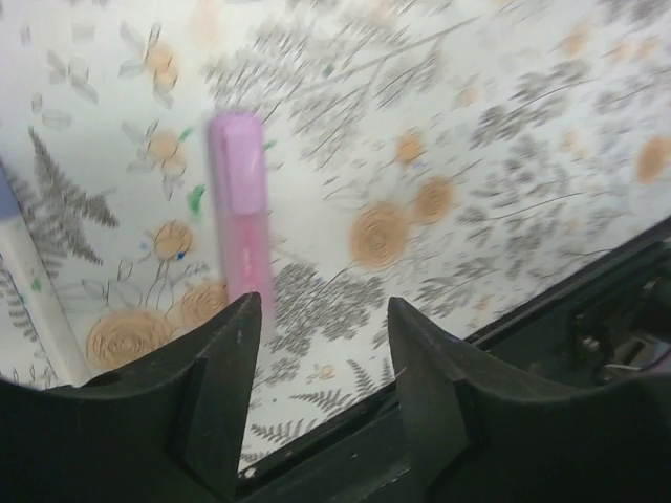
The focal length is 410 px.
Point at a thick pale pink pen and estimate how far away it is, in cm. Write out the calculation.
Pixel: (238, 152)
Edges: (219, 229), (267, 225)
Size in pixels = √((267 − 219)² + (229 − 225)²) = 48 px
True size ≈ 2.4 cm
Distance = focal length × true size / size in pixels = 410 × 2.4 / 48 = 20.5 cm
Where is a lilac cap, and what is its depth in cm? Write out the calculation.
Pixel: (236, 130)
Edges: (235, 113), (243, 214)
Size in pixels = √((243 − 235)² + (214 − 113)²) = 101 px
True size ≈ 4.9 cm
Distance = focal length × true size / size in pixels = 410 × 4.9 / 101 = 19.9 cm
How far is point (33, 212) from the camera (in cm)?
17.1
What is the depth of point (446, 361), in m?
0.086
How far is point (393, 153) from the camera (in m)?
0.233
